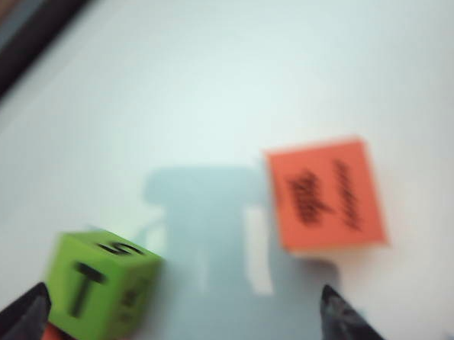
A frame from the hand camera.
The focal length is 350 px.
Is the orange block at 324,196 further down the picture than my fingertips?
no
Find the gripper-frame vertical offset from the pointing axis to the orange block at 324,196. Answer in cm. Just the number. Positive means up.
-2.1
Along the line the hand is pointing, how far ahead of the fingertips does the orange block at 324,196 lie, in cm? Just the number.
7.9
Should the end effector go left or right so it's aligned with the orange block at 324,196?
right
